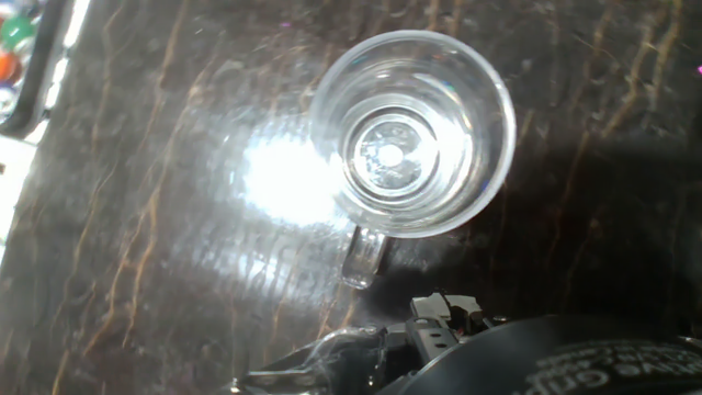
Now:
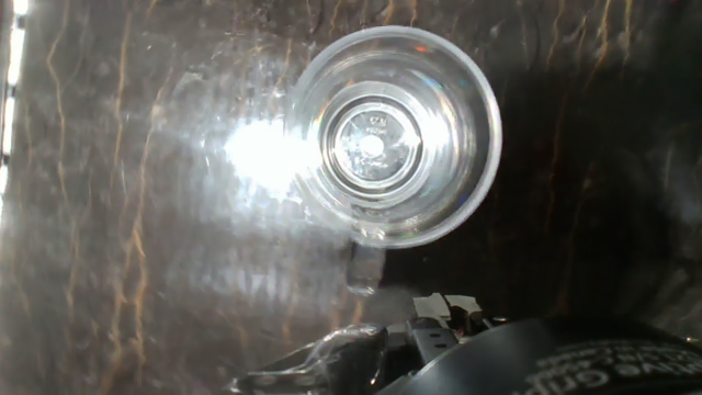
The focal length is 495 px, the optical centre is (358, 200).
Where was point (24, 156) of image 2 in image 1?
[64, 113]
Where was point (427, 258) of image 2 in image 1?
[426, 272]
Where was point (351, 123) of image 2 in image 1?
[374, 130]
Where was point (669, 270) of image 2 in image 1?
[667, 326]
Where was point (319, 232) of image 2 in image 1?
[325, 228]
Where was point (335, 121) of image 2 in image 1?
[359, 125]
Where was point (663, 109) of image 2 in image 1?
[678, 165]
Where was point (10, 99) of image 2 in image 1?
[64, 59]
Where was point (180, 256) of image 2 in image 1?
[189, 230]
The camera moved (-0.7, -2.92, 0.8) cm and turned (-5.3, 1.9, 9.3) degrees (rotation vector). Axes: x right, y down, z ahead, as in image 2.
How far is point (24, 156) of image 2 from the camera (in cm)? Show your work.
Same point in image 1: (64, 113)
Lens distortion: small
Corrected for the turn = (64, 113) rotated by (5.3, -1.9, -9.3) degrees = (22, 115)
Disparity in y = 115 − 156 = -41 px
Pixels from centre = 115 − 200 = -85 px
Depth = (focal length × move down − pixels from centre × move ahead) / disparity = (495 × (-2.92) − (-85) × 0.8) / (-41) = (-1445.4 − (-68)) / (-41) = -1377.4 / (-41) = 33.6 cm
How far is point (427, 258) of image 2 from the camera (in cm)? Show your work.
Same point in image 1: (426, 272)
Lens distortion: small
Corrected for the turn = (426, 272) rotated by (5.3, -1.9, -9.3) degrees = (416, 215)
Disparity in y = 215 − 258 = -43 px
Pixels from centre = 215 − 200 = 15 px
Depth = (focal length × move down − pixels from centre × move ahead) / disparity = (495 × (-2.92) − 15 × 0.8) / (-43) = (-1445.4 − 12) / (-43) = -1457.4 / (-43) = 33.9 cm
